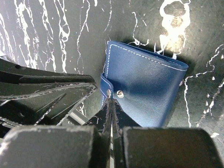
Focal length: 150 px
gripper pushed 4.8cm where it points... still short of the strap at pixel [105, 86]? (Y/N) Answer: N
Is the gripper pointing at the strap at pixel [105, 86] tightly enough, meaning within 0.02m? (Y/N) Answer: Y
